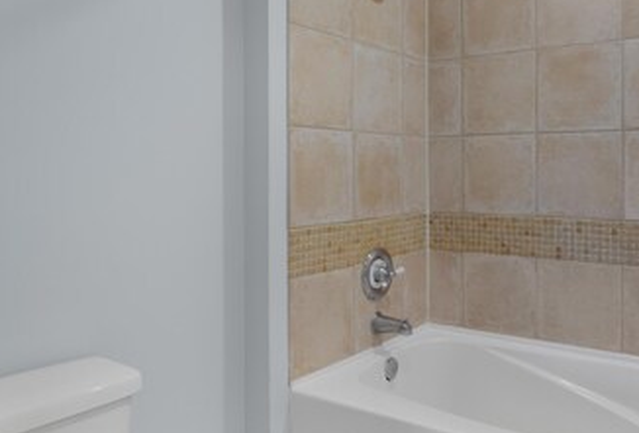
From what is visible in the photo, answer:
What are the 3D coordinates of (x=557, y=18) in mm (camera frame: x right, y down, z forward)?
(865, -720, 2123)

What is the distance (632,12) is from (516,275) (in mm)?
1039

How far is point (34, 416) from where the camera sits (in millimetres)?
1315

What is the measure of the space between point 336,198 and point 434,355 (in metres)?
0.77

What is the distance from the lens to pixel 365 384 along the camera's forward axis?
6.82 ft

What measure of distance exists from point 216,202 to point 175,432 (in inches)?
25.0

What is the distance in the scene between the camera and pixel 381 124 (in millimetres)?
2279

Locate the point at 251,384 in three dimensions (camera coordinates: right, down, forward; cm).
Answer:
(-19, 50, 196)

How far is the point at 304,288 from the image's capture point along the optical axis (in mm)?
2008

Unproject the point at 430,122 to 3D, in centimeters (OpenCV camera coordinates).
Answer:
(46, -39, 253)

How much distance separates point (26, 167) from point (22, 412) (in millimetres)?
520

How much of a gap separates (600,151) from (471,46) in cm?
67

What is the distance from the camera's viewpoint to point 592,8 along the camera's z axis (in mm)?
2033

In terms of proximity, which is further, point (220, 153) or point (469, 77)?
point (469, 77)

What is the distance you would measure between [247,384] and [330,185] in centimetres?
67

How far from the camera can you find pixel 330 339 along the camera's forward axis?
2.11 m

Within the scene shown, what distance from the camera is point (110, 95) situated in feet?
5.36

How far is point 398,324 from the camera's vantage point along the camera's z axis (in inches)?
89.9

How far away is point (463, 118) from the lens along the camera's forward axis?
2.41 meters

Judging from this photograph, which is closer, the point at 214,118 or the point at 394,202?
the point at 214,118

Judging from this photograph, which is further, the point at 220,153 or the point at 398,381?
the point at 398,381
